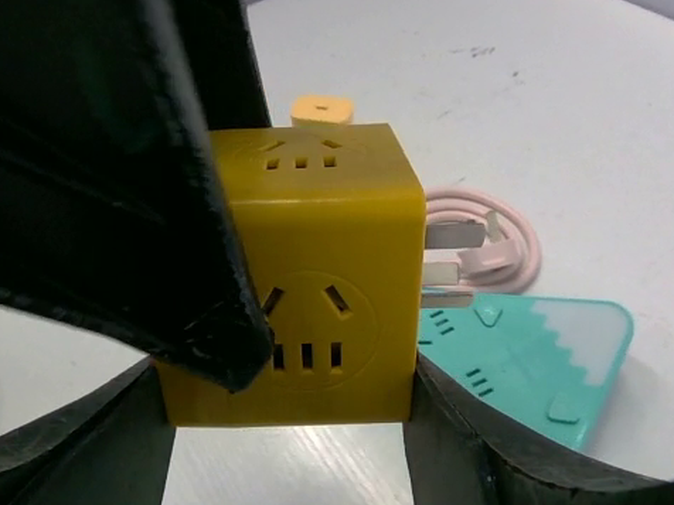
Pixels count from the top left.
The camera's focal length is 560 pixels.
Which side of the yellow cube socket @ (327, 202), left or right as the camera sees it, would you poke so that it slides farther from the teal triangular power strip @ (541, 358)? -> right
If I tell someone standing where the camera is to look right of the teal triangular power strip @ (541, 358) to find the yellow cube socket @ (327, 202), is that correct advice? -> no
